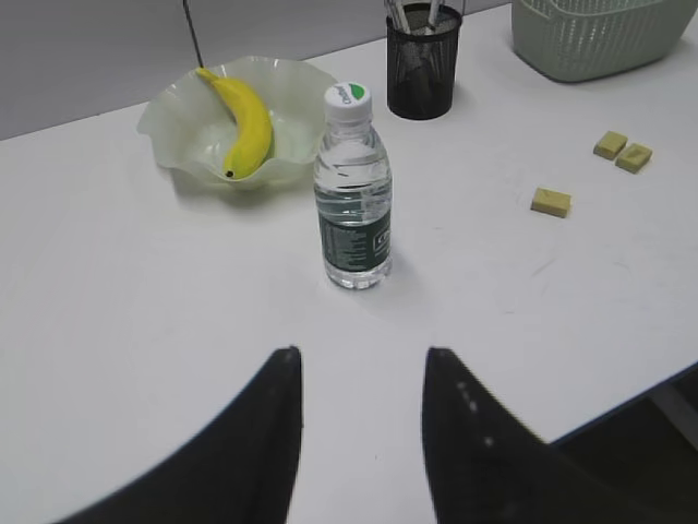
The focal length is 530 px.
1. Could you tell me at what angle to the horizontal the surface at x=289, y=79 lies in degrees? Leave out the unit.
52
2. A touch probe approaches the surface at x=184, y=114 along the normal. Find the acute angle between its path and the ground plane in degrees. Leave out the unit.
36
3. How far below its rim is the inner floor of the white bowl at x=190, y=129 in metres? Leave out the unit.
0.05
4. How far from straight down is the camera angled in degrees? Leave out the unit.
42
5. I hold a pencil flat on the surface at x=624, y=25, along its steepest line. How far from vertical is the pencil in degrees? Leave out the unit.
5
